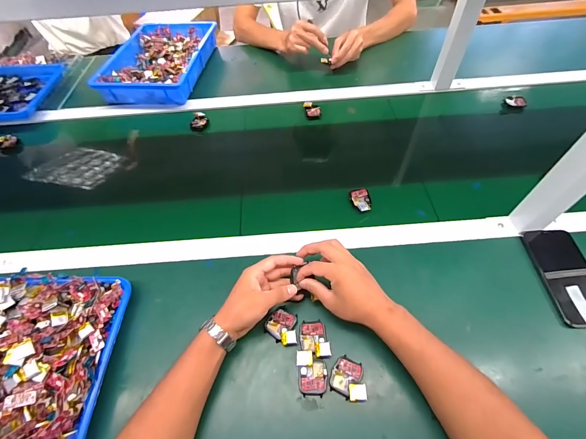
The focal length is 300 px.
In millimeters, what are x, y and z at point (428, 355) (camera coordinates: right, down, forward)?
(160, 161, 358)

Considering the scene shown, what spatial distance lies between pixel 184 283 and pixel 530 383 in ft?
1.72

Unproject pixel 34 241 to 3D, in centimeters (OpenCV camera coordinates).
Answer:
(-105.3, 8.9, 123.3)

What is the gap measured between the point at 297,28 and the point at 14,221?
1.26 m

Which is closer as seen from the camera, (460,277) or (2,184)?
(460,277)

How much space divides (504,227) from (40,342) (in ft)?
2.37

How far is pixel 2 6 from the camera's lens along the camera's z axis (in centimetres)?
24.2

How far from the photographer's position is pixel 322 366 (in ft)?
1.37

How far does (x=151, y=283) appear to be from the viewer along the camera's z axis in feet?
1.61

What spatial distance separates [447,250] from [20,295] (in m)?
0.66

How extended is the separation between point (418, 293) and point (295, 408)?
0.25 metres

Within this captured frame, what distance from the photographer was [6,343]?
383 millimetres

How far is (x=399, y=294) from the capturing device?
49.1cm

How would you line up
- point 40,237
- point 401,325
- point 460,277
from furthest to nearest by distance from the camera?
1. point 40,237
2. point 460,277
3. point 401,325

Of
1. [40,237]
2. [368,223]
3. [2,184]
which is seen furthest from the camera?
[40,237]

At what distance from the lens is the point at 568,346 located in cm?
41.4

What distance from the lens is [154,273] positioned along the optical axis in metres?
0.50

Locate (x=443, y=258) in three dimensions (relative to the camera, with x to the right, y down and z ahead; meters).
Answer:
(0.249, 0.064, 0.500)

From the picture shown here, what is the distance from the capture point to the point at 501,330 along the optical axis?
43.2 centimetres

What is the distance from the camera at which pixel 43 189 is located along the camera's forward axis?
1191 millimetres

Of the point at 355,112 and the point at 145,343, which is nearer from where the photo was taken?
the point at 145,343

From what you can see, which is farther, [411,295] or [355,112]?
[355,112]

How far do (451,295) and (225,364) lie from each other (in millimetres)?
353
